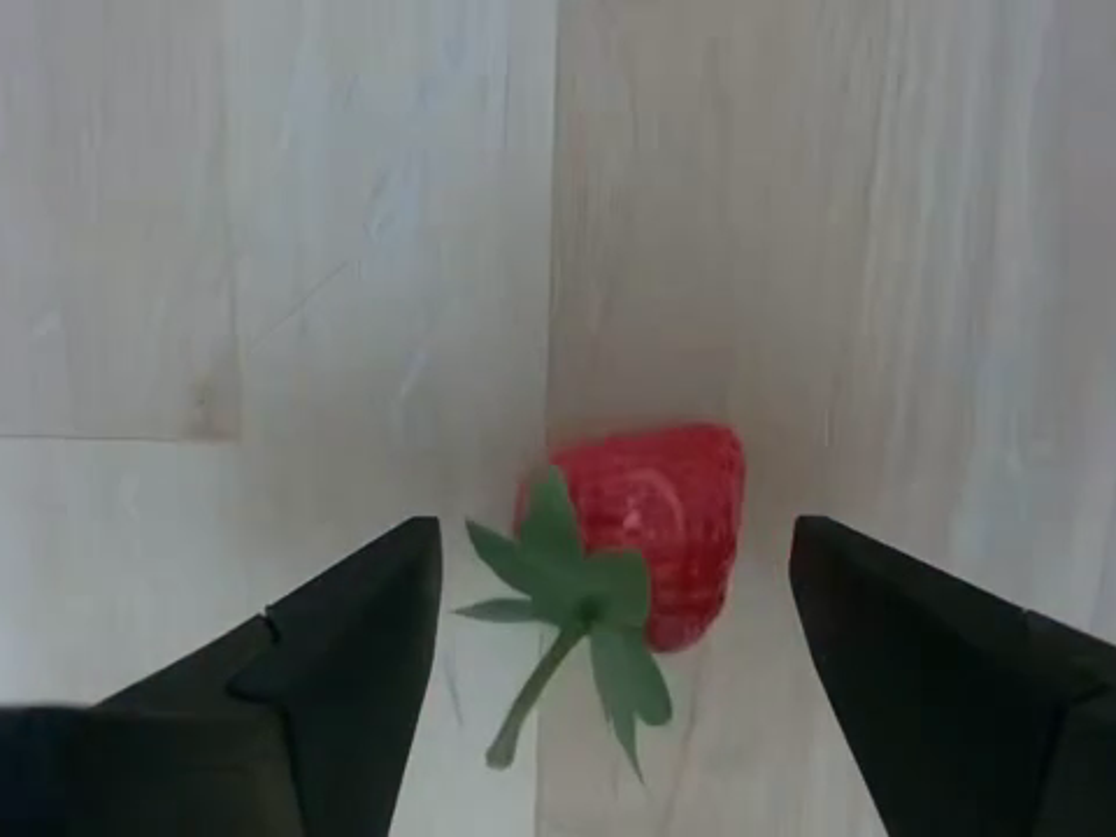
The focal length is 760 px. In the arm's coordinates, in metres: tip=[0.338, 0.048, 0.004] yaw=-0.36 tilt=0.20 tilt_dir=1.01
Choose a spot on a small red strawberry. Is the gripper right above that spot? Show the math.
Small red strawberry: at (652, 524)
Spot straight below the gripper: (624, 556)
Offset right in the picture ≈ 0.003 m
Offset up in the picture ≈ 0.007 m
Picture right, in the arm's axes = (cos(yaw), sin(yaw)) = (cos(-0.36), sin(-0.36)) = (0.936, -0.352)
Picture up, in the arm's axes = (-sin(yaw), cos(yaw)) = (0.352, 0.936)
Move = offset right × picture right + offset up × picture up = 0.003 × (0.936, -0.352) + 0.007 × (0.352, 0.936) = (0.005, 0.005) m
Goal = tip + move = (0.338, 0.048) + (0.005, 0.005) = (0.343, 0.053) m
Distance to move = √(0.005² + 0.005²) = 0.007 m
Lined up (within 0.02 m)? 0.007 < 0.02, so yes
